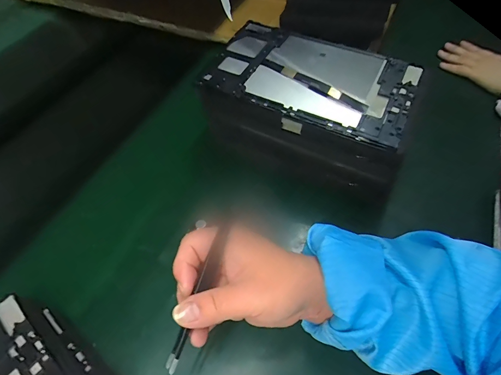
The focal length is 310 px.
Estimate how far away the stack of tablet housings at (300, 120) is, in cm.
42.2
